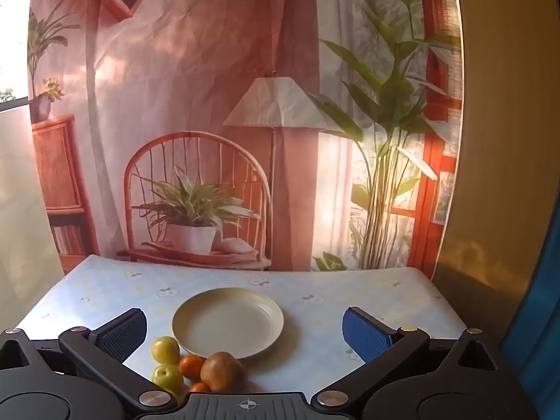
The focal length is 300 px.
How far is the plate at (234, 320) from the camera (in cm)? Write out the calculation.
Physical size ≈ 19.6 cm
Edge pixels: (172, 320), (282, 325)
Size in the image = √((282 - 172)² + (325 - 320)²) = 110 px
Depth = focal length × physical size / size in the image = 300 × 19.6 / 110 = 53.5 cm
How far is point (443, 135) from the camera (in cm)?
61.6
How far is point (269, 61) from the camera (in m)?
0.61
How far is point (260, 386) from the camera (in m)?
0.41
